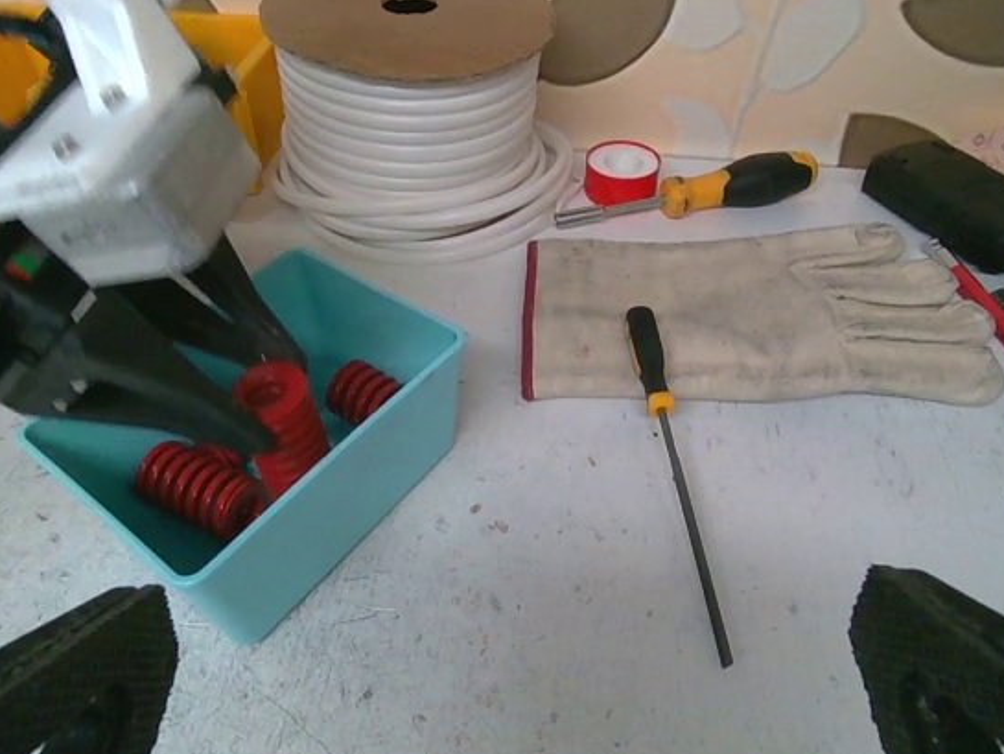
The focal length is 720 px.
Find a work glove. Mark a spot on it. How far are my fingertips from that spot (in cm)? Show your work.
Where the fingertips would meet: pixel (499, 612), depth ≈ 9.6 cm
Work glove: pixel (798, 314), depth ≈ 37.4 cm
Forward = object depth - fingertip depth = 37.4 - 9.6 = 27.8 cm
Right of the fingertips ≈ 16.0 cm
Down from the fingertips ≈ -6.0 cm
Total distance = √(forward² + right² + down²) = √(27.8² + 16.0² + (-6.0)²) = 32.6 cm
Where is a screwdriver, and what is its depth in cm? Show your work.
Location: (761, 179)
Edge pixels: (566, 228), (817, 165)
Size in pixels = √((817 - 566)² + (228 - 165)²) = 259 px
Actual size ≈ 17.1 cm
Depth = focal length · actual size / size in pixels = 720 · 17.1 / 259 = 47.5 cm
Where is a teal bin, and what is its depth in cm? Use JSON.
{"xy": [245, 581], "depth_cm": 24.5}
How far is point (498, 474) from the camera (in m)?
0.336
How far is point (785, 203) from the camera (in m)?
0.487
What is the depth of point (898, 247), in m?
0.420
